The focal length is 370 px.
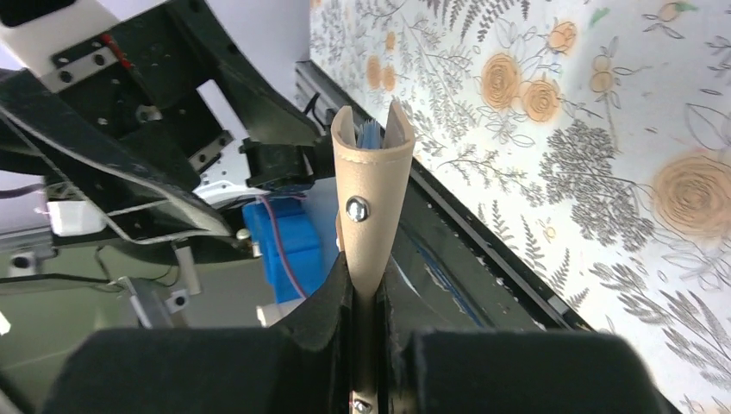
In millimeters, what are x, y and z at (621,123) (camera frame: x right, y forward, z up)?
(139, 203, 48)

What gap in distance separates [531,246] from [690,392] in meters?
0.119

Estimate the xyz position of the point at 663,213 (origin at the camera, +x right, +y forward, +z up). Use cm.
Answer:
(15.4, 19.2, -0.1)

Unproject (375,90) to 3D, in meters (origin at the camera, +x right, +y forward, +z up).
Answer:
(0.008, 0.463, 0.151)

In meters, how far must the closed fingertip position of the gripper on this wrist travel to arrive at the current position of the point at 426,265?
0.283

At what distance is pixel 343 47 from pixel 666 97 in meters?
0.430

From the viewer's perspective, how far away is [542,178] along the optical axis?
25.9 cm

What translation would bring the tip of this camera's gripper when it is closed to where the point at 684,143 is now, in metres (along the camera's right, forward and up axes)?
(0.153, 0.029, 0.051)

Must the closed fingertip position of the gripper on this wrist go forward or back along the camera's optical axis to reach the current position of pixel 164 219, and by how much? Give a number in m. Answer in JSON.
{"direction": "forward", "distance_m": 0.070}

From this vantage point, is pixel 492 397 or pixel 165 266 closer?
pixel 492 397

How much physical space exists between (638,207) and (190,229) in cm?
24.9

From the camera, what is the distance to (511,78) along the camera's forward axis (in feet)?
0.874

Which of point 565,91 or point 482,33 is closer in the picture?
point 565,91

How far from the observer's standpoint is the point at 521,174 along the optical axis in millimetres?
274

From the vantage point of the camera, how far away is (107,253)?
0.834 metres

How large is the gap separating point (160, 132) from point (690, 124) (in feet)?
0.951

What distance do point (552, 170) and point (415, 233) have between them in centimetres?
20.5

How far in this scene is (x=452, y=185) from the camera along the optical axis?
1.160ft

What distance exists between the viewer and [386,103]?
1.451 feet

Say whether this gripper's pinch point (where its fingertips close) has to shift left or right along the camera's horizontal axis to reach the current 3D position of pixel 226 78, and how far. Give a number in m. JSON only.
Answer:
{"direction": "left", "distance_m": 0.091}

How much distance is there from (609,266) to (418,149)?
0.219 metres

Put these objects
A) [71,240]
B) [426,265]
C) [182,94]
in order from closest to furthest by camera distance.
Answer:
[182,94], [426,265], [71,240]

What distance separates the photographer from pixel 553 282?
0.875 ft

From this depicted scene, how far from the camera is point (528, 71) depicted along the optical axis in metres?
0.252

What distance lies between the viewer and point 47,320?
2.920 metres

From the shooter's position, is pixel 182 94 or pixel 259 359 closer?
pixel 259 359

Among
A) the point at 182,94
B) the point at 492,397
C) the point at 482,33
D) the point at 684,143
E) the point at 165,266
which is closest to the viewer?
the point at 492,397
